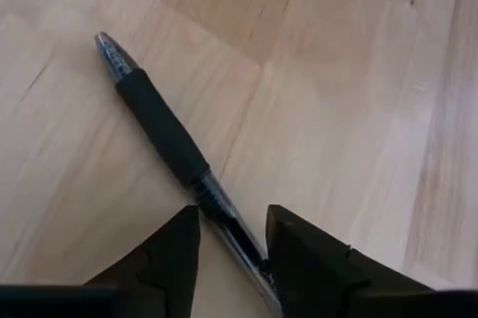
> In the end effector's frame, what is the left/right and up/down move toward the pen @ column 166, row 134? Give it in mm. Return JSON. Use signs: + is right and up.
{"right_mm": -17, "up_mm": 34}
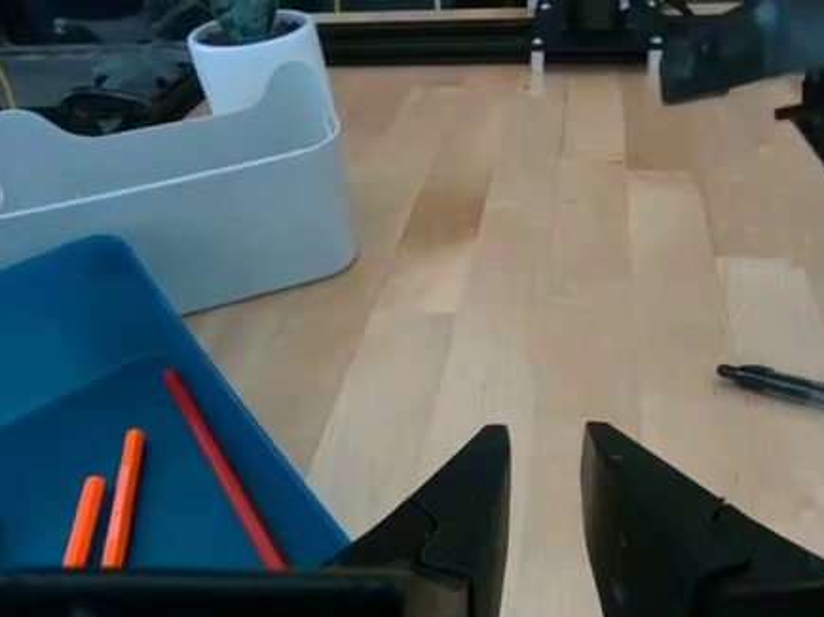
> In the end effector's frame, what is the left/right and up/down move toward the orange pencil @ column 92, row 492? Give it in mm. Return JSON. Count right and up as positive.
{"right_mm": -172, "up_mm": -83}
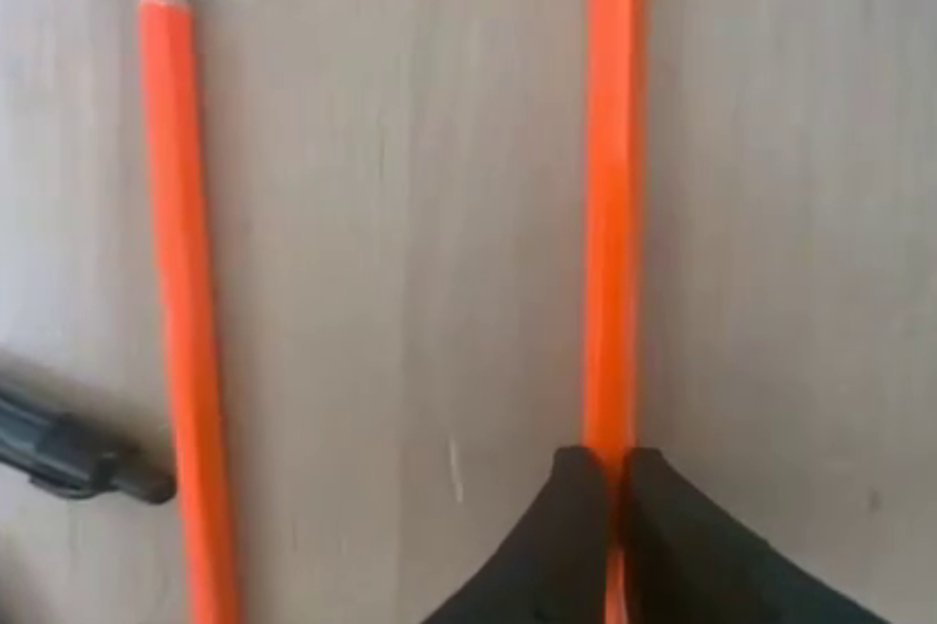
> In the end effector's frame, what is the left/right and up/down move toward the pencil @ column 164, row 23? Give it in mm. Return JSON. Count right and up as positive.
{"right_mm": -54, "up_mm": 66}
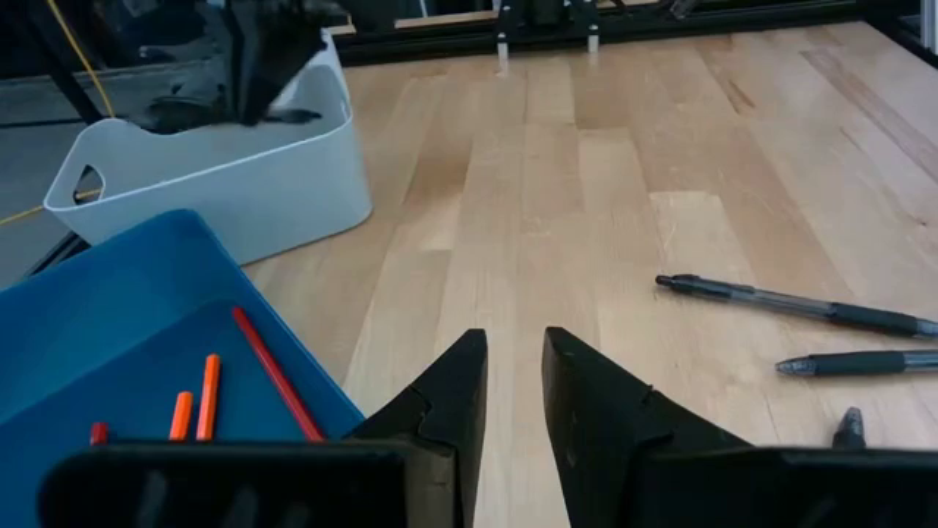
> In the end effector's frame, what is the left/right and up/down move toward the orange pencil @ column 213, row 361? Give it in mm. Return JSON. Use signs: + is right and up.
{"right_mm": -161, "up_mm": -88}
